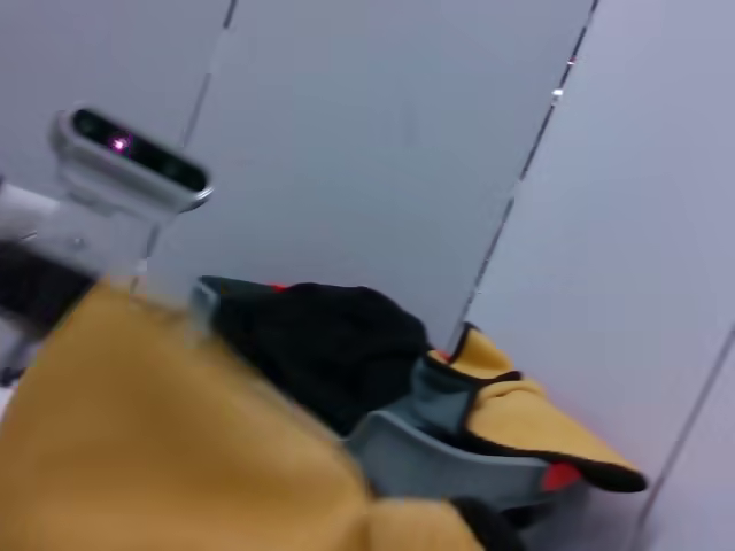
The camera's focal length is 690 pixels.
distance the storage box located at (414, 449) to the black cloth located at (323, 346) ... 19.3 centimeters
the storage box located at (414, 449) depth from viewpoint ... 47.8 centimeters
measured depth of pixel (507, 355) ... 84.4 centimeters
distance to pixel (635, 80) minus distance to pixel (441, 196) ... -12.5 centimeters
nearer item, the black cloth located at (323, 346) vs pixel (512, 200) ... The black cloth located at (323, 346)
